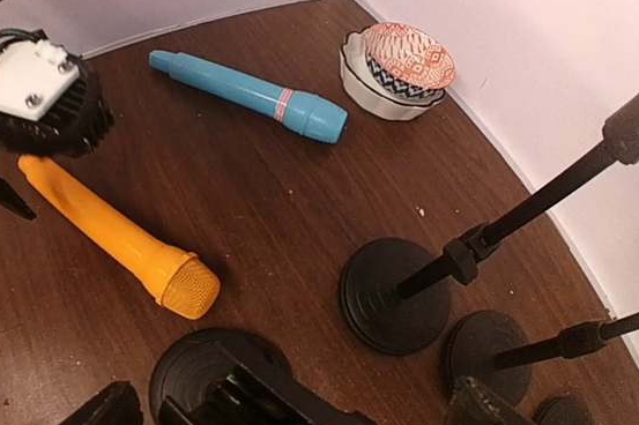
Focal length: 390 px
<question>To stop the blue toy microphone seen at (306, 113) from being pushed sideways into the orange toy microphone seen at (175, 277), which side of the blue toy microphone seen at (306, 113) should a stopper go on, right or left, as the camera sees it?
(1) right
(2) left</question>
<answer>(2) left</answer>
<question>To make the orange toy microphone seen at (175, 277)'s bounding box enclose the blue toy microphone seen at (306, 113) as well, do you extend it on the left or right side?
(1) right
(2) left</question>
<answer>(1) right</answer>
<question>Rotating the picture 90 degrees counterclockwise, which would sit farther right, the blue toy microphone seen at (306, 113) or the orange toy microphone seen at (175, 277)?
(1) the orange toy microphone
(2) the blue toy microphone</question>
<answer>(1) the orange toy microphone</answer>
